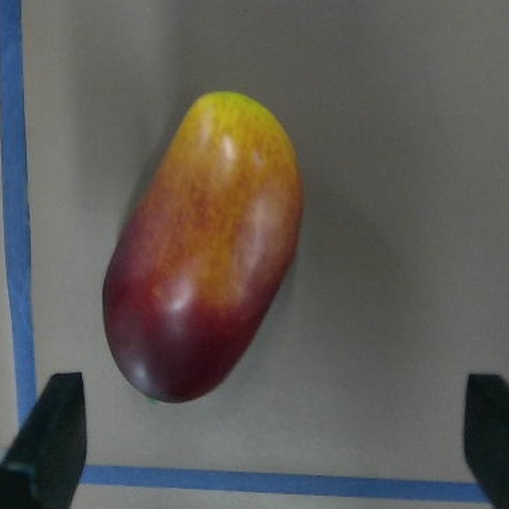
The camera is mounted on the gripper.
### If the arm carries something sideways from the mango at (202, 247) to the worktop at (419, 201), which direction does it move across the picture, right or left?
Right

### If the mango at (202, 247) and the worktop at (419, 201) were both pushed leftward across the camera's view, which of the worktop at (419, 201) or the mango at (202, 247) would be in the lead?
The mango

